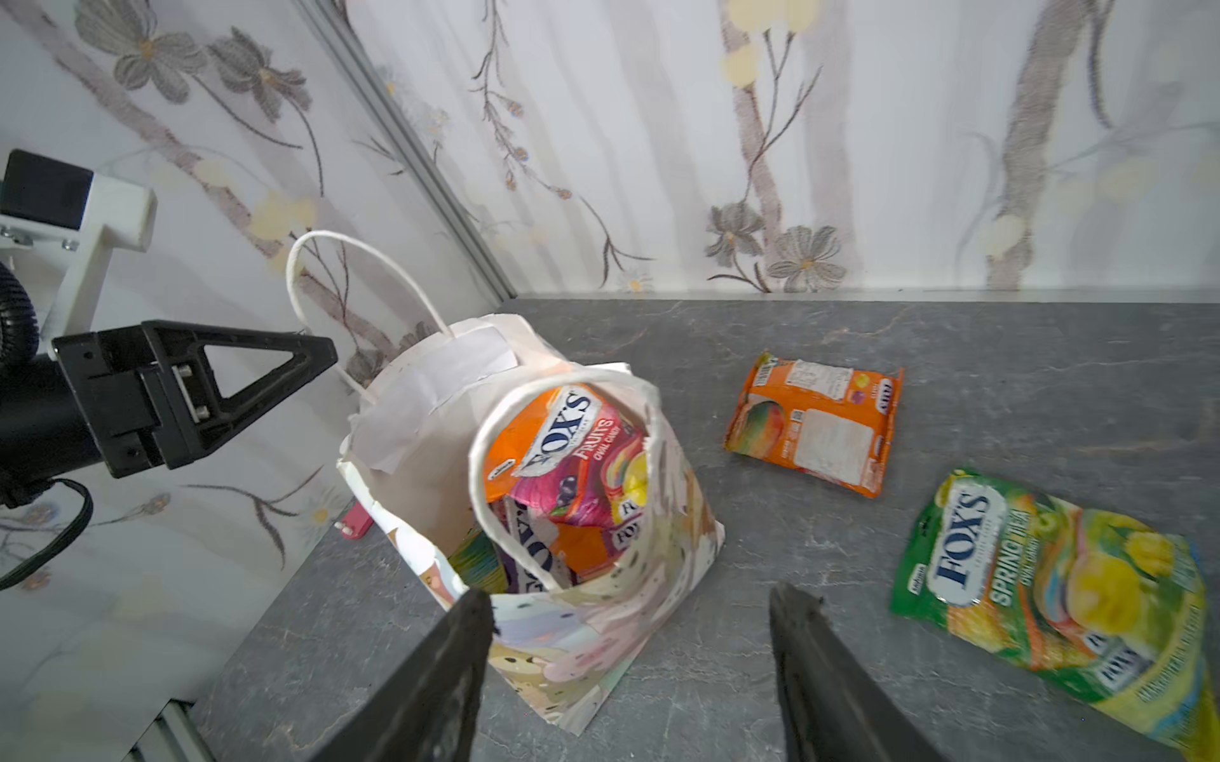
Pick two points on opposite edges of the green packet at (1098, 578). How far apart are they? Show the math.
Physical size ≈ 12.2 cm
Edge pixels: (1048, 680), (1129, 517)
Size in the image = √((1129 − 1048)² + (680 − 517)²) = 182 px
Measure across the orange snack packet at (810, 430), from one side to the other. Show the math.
Physical size ≈ 11.5 cm
Edge pixels: (801, 470), (825, 365)
Size in the image = √((825 − 801)² + (470 − 365)²) = 108 px
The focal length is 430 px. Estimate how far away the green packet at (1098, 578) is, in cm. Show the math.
Depth = focal length × physical size ÷ size in the image = 430 × 12.2 ÷ 182 = 28.8 cm
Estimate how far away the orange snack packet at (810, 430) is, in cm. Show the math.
Depth = focal length × physical size ÷ size in the image = 430 × 11.5 ÷ 108 = 45.8 cm
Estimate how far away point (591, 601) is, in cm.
19.9
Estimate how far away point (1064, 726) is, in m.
0.274
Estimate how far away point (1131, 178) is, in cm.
40.1
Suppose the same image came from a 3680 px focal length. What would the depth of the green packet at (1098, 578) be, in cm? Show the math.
Depth = focal length × physical size ÷ size in the image = 3680 × 12.2 ÷ 182 = 246.7 cm
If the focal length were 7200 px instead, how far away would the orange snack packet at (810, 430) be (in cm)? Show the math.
Depth = focal length × physical size ÷ size in the image = 7200 × 11.5 ÷ 108 = 766.7 cm
